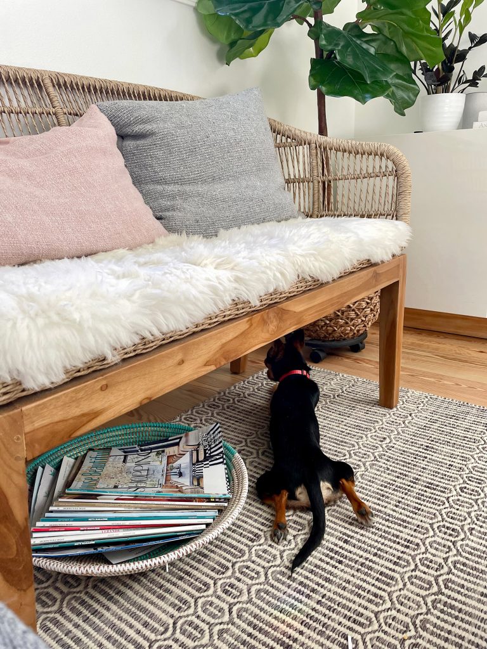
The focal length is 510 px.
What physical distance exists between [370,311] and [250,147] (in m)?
0.70

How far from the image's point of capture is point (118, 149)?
1.24m

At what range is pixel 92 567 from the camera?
2.29 ft

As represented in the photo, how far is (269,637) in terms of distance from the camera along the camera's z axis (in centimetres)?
69

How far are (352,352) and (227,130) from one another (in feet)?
2.96

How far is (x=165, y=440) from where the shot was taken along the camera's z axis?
3.34 ft

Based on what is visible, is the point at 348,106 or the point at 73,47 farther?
the point at 348,106

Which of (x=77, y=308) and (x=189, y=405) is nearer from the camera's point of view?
(x=77, y=308)

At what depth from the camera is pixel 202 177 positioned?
1.25 m

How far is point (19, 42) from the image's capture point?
1259mm

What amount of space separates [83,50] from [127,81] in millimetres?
156

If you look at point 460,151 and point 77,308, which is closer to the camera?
point 77,308

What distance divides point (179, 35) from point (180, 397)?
1147 millimetres

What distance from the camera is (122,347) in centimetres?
61

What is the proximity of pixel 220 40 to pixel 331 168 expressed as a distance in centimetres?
63

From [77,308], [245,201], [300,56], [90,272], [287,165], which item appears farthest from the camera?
[300,56]

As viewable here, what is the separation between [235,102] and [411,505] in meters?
1.09

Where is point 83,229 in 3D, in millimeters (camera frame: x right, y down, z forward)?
(-299, -177, 951)

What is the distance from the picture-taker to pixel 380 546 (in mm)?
860

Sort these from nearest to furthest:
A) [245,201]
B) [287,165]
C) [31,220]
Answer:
1. [31,220]
2. [245,201]
3. [287,165]

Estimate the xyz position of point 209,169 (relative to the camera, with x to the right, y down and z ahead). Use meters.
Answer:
(-0.08, -0.38, 1.26)

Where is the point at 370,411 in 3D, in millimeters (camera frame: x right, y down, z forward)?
(338, 233, 1357)

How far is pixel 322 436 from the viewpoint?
1229mm
